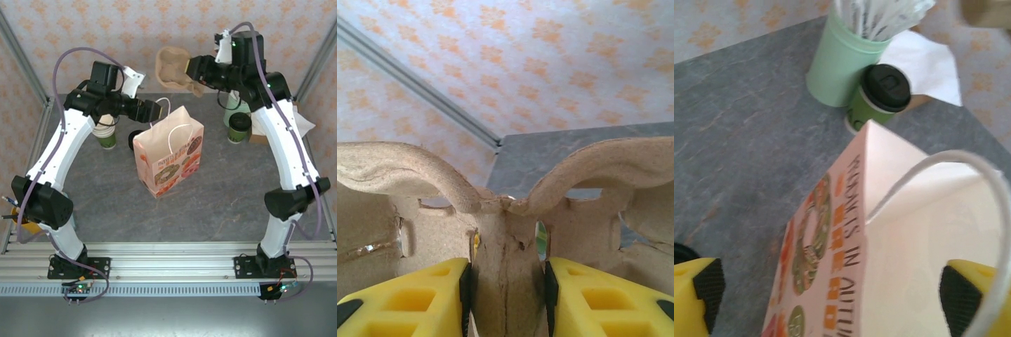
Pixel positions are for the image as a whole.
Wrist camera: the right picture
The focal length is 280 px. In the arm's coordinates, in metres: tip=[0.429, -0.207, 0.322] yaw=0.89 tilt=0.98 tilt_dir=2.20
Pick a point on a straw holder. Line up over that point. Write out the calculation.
Straw holder: at (842, 60)
Spot straight below the gripper: (750, 301)
Offset right in the picture ≈ 0.089 m
Offset up in the picture ≈ 0.341 m
Picture right, in the arm's axes = (cos(yaw), sin(yaw)) = (cos(0.89), sin(0.89)) = (0.629, 0.777)
Picture up, in the arm's axes = (-sin(yaw), cos(yaw)) = (-0.777, 0.629)
Move = offset right × picture right + offset up × picture up = 0.089 × (0.629, 0.777) + 0.341 × (-0.777, 0.629) = (-0.209, 0.284) m
Target = tip + move = (0.429, -0.207) + (-0.209, 0.284) = (0.220, 0.077) m
Distance to move = √((-0.209)² + 0.284²) = 0.353 m
Lined up before the move (within 0.02 m)? 0.353 ≥ 0.02, so no
